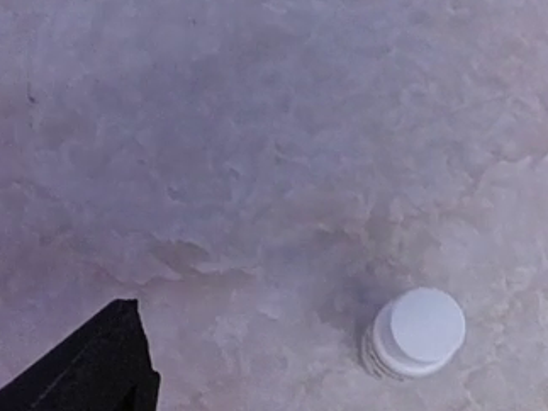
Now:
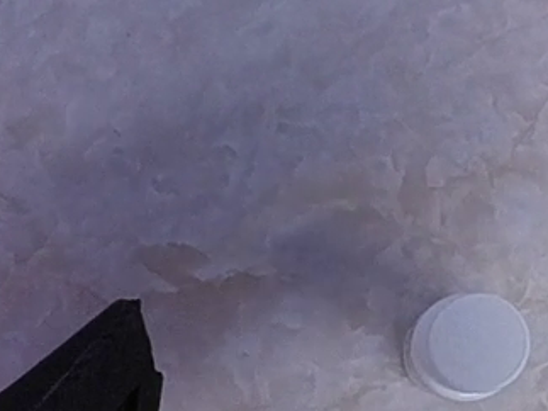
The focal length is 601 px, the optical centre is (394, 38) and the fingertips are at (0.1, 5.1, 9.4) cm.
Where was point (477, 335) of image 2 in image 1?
[427, 318]
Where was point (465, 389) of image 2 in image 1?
[419, 360]
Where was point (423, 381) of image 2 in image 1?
[379, 360]
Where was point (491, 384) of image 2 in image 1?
[439, 357]
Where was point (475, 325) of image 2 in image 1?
[425, 311]
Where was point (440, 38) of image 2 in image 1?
[409, 106]
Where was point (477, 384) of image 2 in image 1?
[429, 356]
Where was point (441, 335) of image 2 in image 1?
[401, 315]
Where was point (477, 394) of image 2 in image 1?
[427, 367]
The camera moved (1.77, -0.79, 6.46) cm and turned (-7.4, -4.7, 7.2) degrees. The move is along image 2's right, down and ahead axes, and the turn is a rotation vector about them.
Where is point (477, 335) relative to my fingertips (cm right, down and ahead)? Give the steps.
In image 1: (427, 318)
Lens distortion: large, but it has little effect on this depth
Corrected for the turn = (427, 318) rotated by (7.4, 4.7, -7.2) degrees = (503, 222)
Disparity in y = 222 - 335 = -113 px
Pixels from centre = 222 - 38 = 184 px
Depth = (focal length × move down - pixels from centre × move ahead) / disparity = (601 × (-0.79) - 184 × 6.46) / (-113) = (-474.79 - 1188.64) / (-113) = -1663.43 / (-113) = 14.7 cm
Right of the camera ≈ 2.2 cm
Down from the camera ≈ 8.0 cm
From the fingertips = (right, down, depth) - fingertips = (2.2, 8.0, 14.7) - (0.1, 5.1, 9.4) = (2.1, 2.9, 5.3) cm
Between the fingers? no
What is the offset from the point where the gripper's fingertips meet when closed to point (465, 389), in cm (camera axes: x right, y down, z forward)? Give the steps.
In image 1: (419, 360)
Lens distortion: large, but it has little effect on this depth
Corrected for the turn = (419, 360) rotated by (7.4, 4.7, -7.2) degrees = (499, 260)
Disparity in y = 260 - 389 = -129 px
Pixels from centre = 260 - 38 = 222 px
Depth = (focal length × move down - pixels from centre × move ahead) / disparity = (601 × (-0.79) - 222 × 6.46) / (-129) = (-474.79 - 1434.12) / (-129) = -1908.91 / (-129) = 14.8 cm
Right of the camera ≈ 2.0 cm
Down from the camera ≈ 9.9 cm
From the fingertips = (right, down, depth) - fingertips = (2.0, 9.9, 14.8) - (0.1, 5.1, 9.4) = (1.9, 4.8, 5.4) cm
Between the fingers? no
